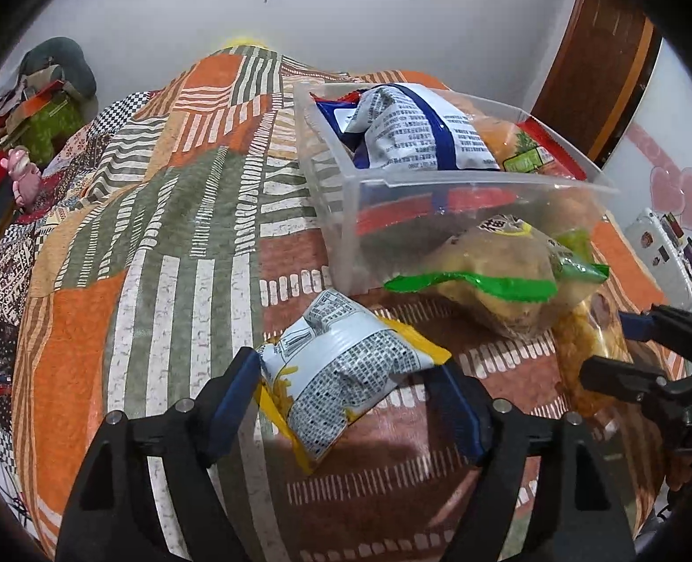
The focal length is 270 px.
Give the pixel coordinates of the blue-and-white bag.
(412,131)
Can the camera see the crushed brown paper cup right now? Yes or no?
no
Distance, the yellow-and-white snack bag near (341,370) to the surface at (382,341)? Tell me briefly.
1.8 cm or so.
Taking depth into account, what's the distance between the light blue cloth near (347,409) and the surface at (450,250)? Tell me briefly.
This image doesn't seem to have a light blue cloth in it.
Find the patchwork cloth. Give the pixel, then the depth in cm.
(168,259), 14.6 cm
